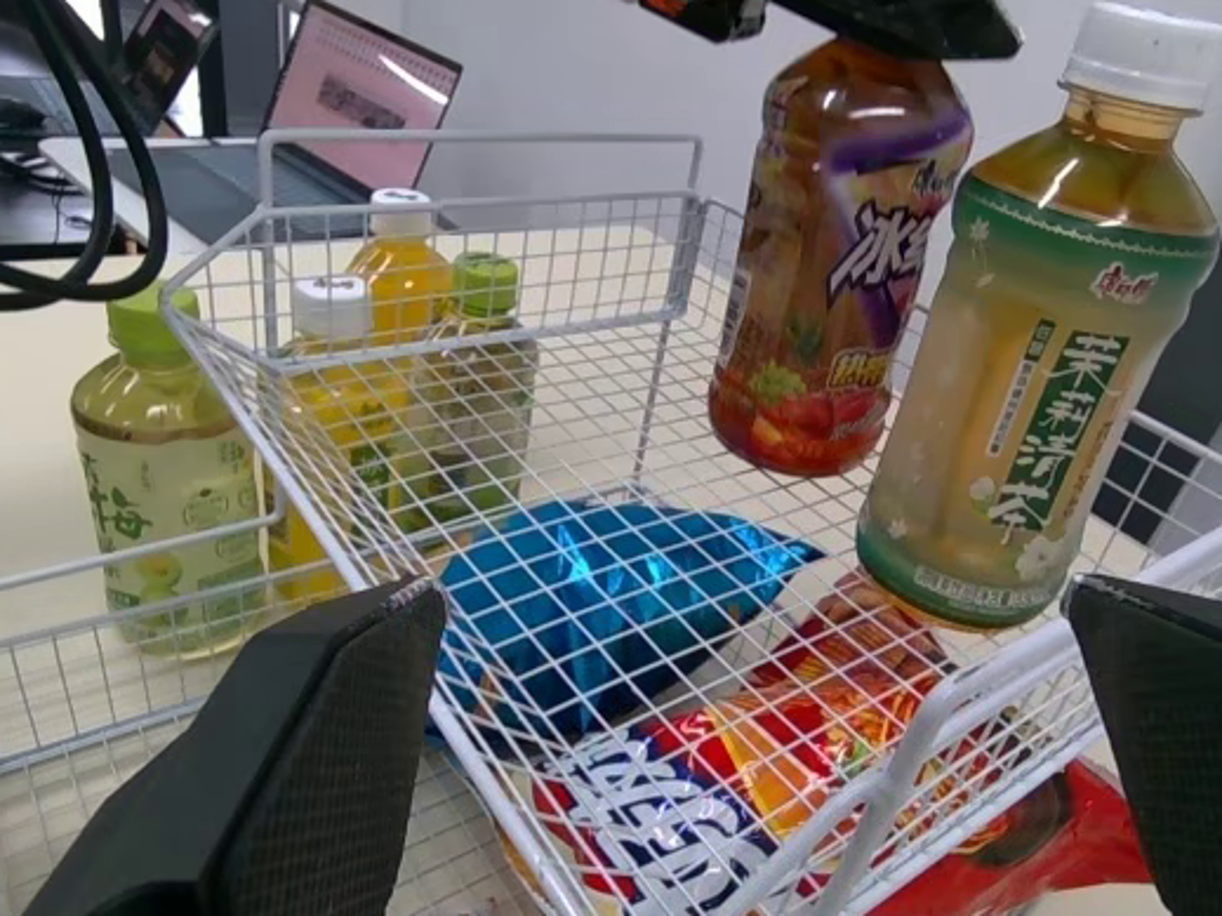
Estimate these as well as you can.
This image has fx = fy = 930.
Against the laptop, is the lime cap at (486, 279) down or up in the picture?

Down

Can you tell whether the lime cap at (486, 279) is farther from the camera or closer to it than the laptop?

Closer

to bring the white screw cap at (1136, 55) to the lime cap at (486, 279), closer to camera or farther from camera?

Farther

For the white screw cap at (1136, 55) to end up at the laptop, does it shift right or left?

Left

With the white screw cap at (1136, 55) as the reference, is the lime cap at (486, 279) to its left or right in the image?

Left

From this view, does the lime cap at (486, 279) appear wider than 2in? Write 1 for yes and 0 for no.

0

